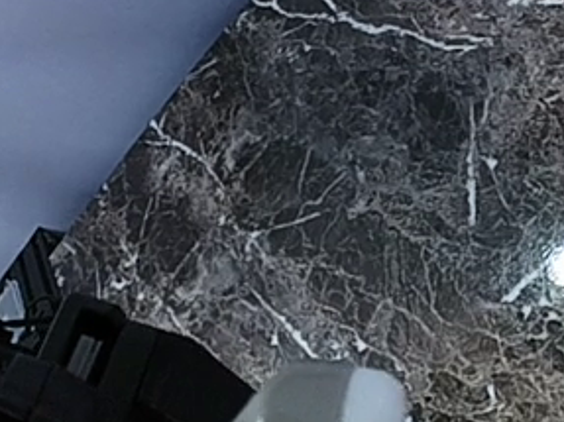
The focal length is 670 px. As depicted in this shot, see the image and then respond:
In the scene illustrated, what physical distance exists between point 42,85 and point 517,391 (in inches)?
20.49

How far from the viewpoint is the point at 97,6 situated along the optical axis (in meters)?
0.62

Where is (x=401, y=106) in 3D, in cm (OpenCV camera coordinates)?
(8.5, -7.4, 46.9)

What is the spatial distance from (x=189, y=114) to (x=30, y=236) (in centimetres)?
25.0

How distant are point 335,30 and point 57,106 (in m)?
0.30

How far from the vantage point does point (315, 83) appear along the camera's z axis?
538 mm

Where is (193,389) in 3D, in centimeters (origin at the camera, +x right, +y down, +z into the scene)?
(-2.0, 4.1, 14.9)

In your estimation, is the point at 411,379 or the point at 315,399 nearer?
the point at 315,399

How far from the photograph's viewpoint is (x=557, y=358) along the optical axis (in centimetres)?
33.2

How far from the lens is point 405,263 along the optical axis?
41.7 centimetres

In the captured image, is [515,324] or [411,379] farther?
[411,379]

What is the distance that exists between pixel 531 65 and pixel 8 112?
1.620 feet

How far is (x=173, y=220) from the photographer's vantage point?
58.8 centimetres

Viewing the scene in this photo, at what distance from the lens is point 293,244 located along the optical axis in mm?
487

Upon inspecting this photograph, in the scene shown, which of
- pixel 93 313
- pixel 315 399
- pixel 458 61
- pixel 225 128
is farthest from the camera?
pixel 225 128

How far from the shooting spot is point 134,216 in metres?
0.63

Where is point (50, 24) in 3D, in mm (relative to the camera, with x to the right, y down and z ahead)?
(-226, -175, 607)

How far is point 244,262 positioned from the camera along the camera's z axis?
51.1 cm

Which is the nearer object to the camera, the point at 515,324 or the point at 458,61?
the point at 515,324

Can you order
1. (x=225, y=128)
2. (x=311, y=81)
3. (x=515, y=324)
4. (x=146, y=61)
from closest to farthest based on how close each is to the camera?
1. (x=515, y=324)
2. (x=311, y=81)
3. (x=225, y=128)
4. (x=146, y=61)

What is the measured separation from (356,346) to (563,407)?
14.0 centimetres

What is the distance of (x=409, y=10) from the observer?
50.1cm

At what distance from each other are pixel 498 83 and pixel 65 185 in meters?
0.48
